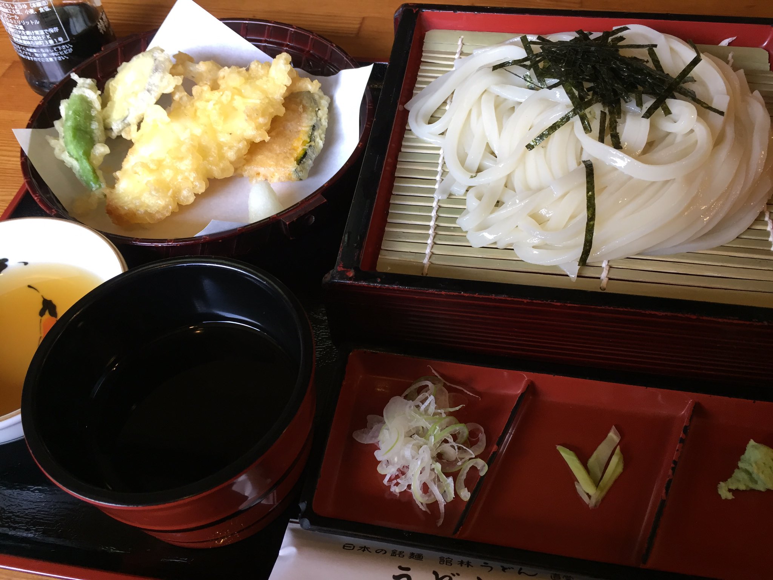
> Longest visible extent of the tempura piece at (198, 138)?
12.2 centimetres or so.
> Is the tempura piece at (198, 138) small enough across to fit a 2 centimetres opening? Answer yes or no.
No
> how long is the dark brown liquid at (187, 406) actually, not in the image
It measures roughly 8.5 centimetres.
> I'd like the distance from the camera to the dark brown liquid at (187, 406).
29.8 centimetres or so.
